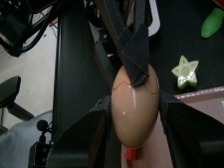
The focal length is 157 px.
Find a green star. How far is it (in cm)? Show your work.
Pixel: (184, 71)
Opposite edges: (171, 71), (195, 73)
Apparent size = sqrt((195 - 171)^2 + (73 - 71)^2) = 24 px
Physical size: about 4.1 cm
Distance from the camera = focal length * physical size / apparent size = 157 * 4.1 / 24 = 26.8 cm
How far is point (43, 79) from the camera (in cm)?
178.9
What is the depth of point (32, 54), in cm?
215.5
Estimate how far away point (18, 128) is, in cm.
69.2
